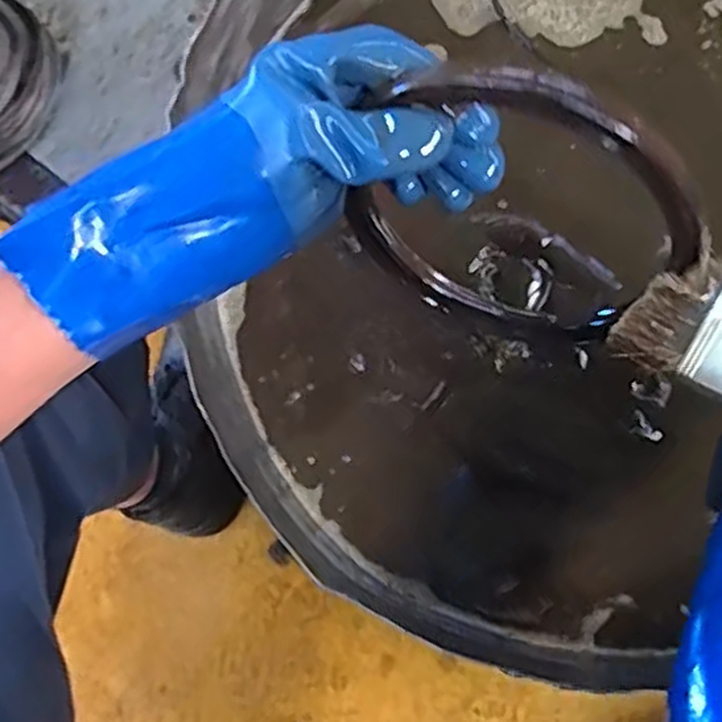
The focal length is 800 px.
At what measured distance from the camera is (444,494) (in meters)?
0.506

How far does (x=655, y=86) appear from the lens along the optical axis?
0.514 meters

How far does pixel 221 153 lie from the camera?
1.151ft

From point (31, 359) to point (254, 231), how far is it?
0.348 feet

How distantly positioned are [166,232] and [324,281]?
17.7 cm

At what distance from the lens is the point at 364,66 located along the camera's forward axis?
1.138 ft

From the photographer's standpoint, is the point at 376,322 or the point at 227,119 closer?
the point at 227,119

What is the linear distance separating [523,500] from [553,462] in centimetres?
3.1

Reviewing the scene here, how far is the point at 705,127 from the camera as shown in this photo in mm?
504

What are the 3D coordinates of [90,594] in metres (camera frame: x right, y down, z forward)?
(-0.253, 0.224, 0.829)

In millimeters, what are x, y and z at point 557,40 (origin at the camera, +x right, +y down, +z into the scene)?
(136, -220, 528)

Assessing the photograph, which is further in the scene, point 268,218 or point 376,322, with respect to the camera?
point 376,322

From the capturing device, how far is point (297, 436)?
509 millimetres

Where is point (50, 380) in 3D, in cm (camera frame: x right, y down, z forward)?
(-13.1, 0.8, 37.4)

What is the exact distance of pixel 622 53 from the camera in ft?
1.705

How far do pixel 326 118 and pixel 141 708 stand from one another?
0.652 m

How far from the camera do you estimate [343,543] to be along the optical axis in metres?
0.493

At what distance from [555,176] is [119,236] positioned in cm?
29.1

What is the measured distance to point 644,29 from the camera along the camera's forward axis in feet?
1.704

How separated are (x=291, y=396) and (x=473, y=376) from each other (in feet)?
0.375

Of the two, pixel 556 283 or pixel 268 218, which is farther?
pixel 556 283
